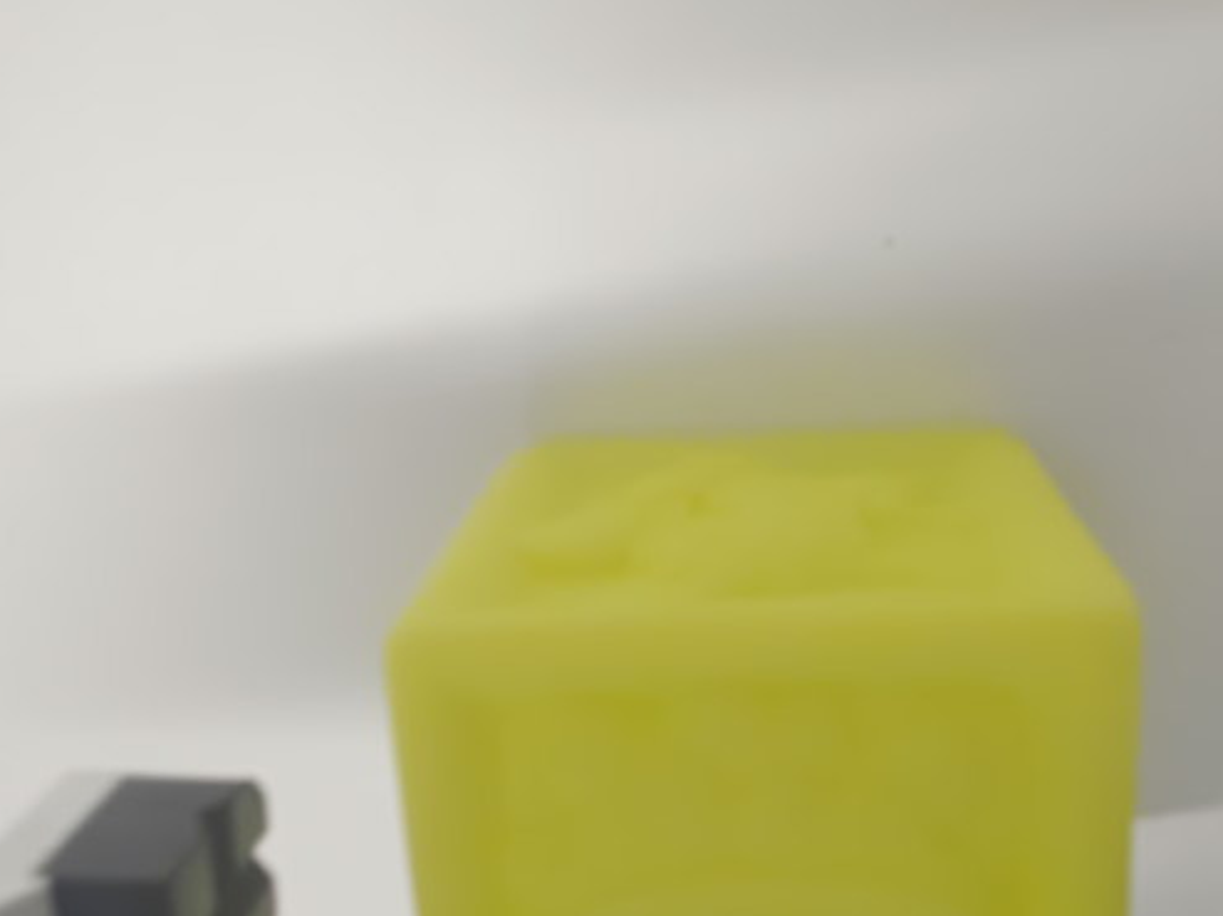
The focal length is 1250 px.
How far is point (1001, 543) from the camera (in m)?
0.103
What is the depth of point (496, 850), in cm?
9.3
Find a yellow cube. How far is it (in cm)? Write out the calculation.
Location: (763, 761)
Endpoints: (397, 753), (1137, 753)
Apparent size = 1137 - 397 = 740 px
Real size ≈ 5.5 cm
Distance = focal length · real size / apparent size = 1250 · 5.5 / 740 = 9.3 cm
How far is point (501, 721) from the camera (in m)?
0.091
